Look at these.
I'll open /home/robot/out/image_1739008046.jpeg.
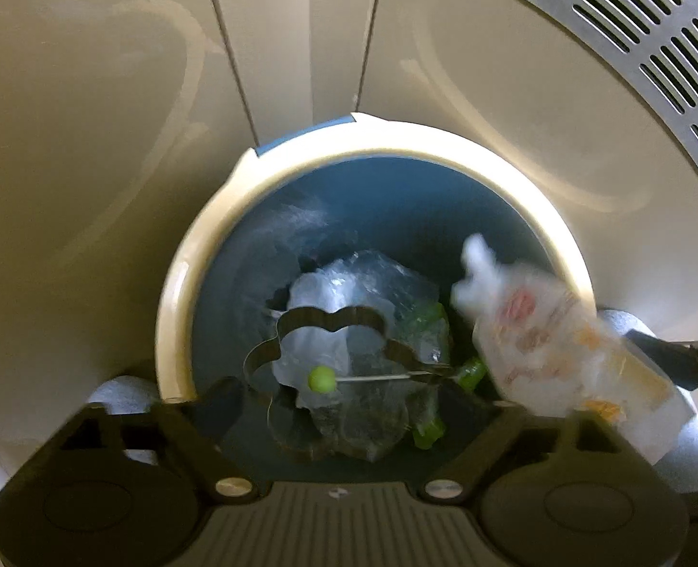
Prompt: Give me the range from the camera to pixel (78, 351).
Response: 0.183 m from the camera.

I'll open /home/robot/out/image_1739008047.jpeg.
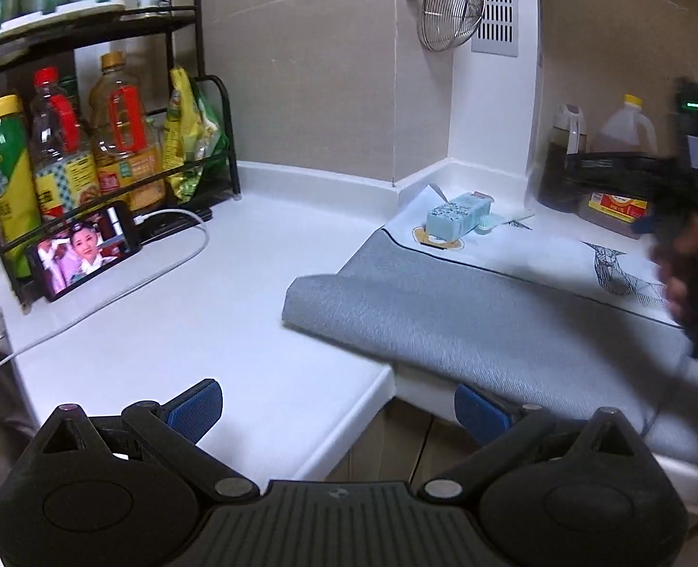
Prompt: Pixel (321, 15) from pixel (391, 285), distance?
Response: It's about 0.380 m.

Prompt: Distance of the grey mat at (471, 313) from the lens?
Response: Approximately 0.324 m.

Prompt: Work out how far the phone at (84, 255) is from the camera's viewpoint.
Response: The depth is 0.387 m.

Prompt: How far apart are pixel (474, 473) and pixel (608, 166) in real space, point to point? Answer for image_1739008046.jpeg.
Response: roughly 0.189 m

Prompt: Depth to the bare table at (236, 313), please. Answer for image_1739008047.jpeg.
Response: 0.340 m.

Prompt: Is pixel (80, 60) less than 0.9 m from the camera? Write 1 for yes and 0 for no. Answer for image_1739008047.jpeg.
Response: 1

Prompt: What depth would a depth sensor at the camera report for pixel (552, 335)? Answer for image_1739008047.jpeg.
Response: 0.294 m.

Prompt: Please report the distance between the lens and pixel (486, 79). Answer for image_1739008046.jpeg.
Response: Roughly 0.168 m.

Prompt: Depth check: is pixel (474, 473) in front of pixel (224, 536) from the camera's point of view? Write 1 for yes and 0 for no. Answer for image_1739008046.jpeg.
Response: 0

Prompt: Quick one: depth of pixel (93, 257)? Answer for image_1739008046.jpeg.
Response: It's about 0.158 m away.

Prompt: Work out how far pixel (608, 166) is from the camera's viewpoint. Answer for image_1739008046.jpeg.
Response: About 0.158 m from the camera.

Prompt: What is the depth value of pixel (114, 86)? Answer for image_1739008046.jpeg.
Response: Looks like 0.104 m.

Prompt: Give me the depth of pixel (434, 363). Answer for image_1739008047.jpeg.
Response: The camera is 0.248 m from pixel (434, 363).

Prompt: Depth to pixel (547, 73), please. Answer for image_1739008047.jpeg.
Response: 0.552 m, roughly.

